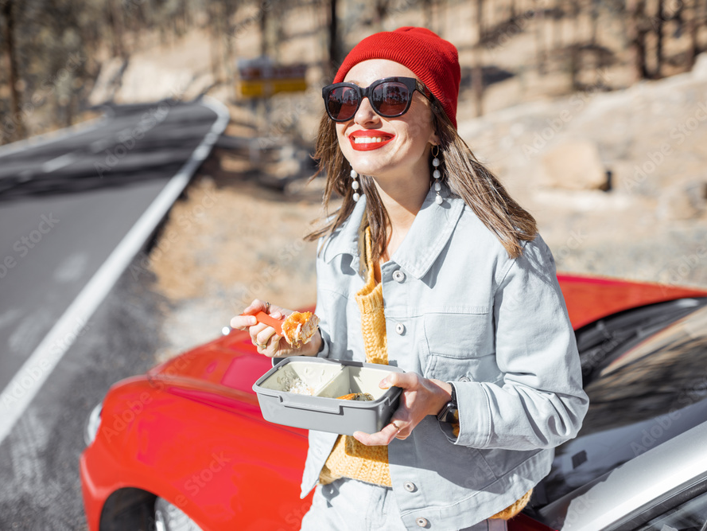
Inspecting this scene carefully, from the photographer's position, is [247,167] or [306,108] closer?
[247,167]

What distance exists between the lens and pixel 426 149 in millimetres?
1519

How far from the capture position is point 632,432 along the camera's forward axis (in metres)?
1.68

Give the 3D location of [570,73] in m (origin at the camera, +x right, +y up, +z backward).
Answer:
(11.75, 10.37, -29.24)

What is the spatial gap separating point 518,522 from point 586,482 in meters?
0.24

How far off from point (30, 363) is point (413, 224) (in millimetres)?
4393

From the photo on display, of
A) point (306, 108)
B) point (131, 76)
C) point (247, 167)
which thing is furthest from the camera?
point (131, 76)

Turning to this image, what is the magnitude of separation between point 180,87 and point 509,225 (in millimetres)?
58390

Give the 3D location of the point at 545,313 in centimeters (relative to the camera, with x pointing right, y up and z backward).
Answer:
(45, -11, -127)

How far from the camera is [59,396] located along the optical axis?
4.06 metres

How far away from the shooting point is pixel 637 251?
679 centimetres

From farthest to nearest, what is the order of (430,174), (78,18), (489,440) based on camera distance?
1. (78,18)
2. (430,174)
3. (489,440)

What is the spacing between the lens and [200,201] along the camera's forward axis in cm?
1123

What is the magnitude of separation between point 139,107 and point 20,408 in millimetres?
43299

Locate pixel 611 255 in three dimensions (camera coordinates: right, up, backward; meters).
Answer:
(3.23, 0.13, -6.76)

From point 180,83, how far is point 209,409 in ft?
191

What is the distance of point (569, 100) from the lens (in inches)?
929

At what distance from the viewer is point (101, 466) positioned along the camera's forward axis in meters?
2.14

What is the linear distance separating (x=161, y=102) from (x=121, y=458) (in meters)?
49.8

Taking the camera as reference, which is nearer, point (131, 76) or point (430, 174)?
point (430, 174)

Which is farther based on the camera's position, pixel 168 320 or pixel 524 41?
pixel 524 41

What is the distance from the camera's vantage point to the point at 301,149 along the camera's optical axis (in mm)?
17832

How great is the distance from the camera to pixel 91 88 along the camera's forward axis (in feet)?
202
